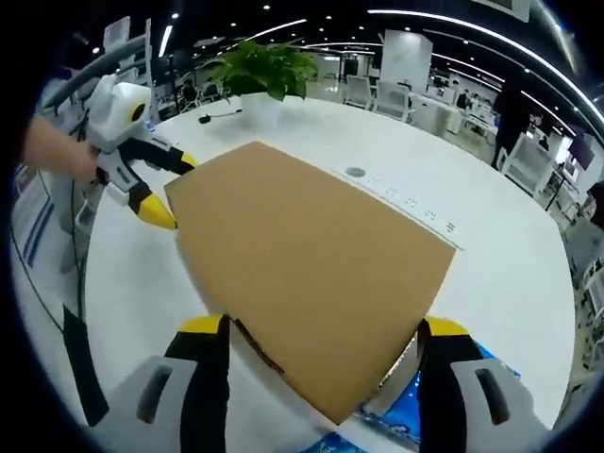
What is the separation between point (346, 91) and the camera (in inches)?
100.81

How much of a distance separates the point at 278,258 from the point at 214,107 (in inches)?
56.72

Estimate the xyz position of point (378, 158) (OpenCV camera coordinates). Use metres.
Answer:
(0.152, -0.177, 0.451)

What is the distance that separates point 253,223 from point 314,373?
0.11m

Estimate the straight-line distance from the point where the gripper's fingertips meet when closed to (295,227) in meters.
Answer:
0.07

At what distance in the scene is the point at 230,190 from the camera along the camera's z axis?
180 mm

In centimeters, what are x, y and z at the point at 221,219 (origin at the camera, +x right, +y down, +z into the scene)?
(-7.9, -0.9, 15.2)

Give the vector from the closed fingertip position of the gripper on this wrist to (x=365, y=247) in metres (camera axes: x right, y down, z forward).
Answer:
(0.022, -0.043, 0.006)

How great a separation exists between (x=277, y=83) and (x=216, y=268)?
1.975ft

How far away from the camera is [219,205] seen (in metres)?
0.16

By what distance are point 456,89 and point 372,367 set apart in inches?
235.09

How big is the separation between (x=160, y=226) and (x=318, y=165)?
12.75 inches

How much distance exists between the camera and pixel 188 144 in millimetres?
537

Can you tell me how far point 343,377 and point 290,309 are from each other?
4.8cm

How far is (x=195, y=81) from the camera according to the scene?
343.5cm

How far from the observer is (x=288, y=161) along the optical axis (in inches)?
8.54

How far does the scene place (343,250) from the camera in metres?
0.13

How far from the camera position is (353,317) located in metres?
0.10

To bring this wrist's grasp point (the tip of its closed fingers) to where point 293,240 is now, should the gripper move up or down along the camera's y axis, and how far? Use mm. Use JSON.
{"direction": "up", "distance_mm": 48}

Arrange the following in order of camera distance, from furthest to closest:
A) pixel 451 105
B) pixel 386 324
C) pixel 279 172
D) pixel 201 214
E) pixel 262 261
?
pixel 451 105, pixel 279 172, pixel 201 214, pixel 262 261, pixel 386 324

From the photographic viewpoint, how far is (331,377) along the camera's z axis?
77mm

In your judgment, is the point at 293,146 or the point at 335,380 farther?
the point at 293,146

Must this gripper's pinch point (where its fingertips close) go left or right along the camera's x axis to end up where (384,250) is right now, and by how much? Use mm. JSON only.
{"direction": "right", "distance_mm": 36}

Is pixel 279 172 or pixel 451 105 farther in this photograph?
pixel 451 105

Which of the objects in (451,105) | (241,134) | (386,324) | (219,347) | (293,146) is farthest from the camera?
(451,105)

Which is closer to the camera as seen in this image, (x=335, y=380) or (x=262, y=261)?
(x=335, y=380)

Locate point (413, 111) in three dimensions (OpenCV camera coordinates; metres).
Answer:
(1.376, -1.682, 2.226)
